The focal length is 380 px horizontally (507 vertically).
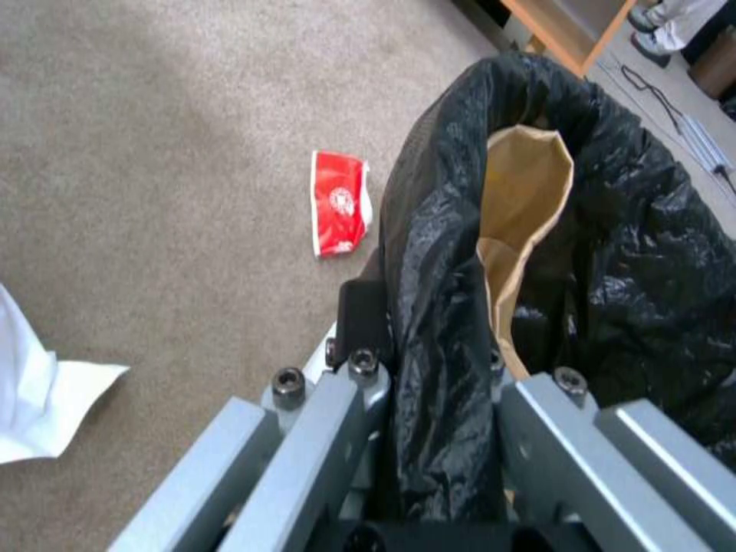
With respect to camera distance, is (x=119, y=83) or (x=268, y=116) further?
(x=268, y=116)

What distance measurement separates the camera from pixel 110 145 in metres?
0.52

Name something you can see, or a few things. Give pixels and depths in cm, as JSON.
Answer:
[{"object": "red-white packet", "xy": [338, 203], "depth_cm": 61.0}]

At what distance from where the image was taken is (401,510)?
7.9cm

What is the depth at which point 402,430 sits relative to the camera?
0.269ft

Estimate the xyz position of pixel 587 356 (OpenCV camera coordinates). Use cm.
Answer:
(13.1, 3.6, 22.1)

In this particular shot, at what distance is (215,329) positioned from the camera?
47.2cm

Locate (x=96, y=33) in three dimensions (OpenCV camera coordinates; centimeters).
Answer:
(-43.7, -29.3, 59.5)

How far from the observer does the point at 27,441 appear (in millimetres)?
313

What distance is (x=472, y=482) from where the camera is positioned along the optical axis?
7.7cm

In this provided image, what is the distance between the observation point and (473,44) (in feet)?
3.91

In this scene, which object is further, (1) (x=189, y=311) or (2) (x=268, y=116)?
(2) (x=268, y=116)

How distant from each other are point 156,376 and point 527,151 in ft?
1.39

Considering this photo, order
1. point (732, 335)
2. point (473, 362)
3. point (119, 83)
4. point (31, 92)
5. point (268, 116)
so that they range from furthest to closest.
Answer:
point (268, 116) > point (119, 83) > point (31, 92) > point (732, 335) > point (473, 362)

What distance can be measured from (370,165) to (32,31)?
1.787ft

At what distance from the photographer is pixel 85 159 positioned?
49.6 cm

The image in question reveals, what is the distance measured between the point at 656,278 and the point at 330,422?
7.92 inches

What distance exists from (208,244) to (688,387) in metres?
0.51
